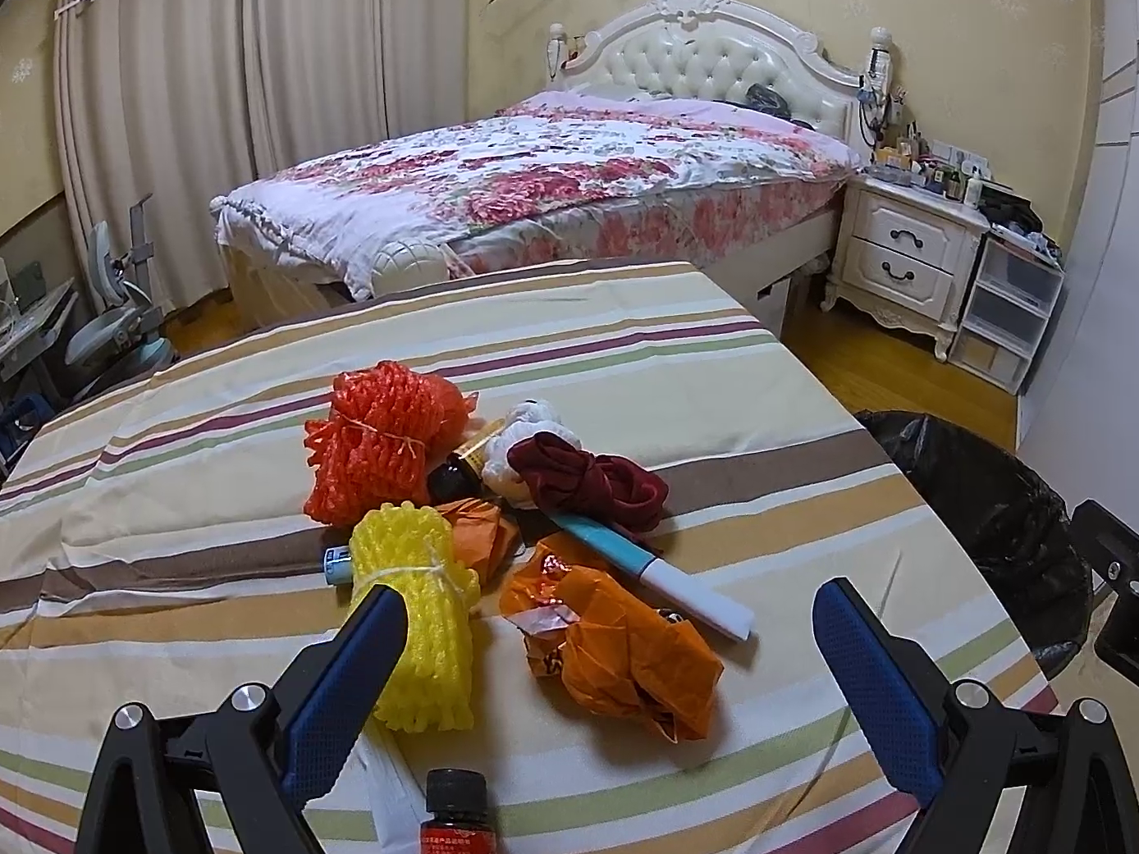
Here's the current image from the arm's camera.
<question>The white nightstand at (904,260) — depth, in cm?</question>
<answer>approximately 145.7 cm</answer>
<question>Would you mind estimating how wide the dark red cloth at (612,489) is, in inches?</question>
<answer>approximately 1.0 in</answer>
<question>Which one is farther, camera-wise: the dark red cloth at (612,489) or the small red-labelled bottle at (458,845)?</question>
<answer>the dark red cloth</answer>
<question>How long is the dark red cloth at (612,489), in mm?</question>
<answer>approximately 66 mm</answer>
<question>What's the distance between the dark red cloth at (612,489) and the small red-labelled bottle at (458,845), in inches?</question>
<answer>approximately 5.9 in</answer>
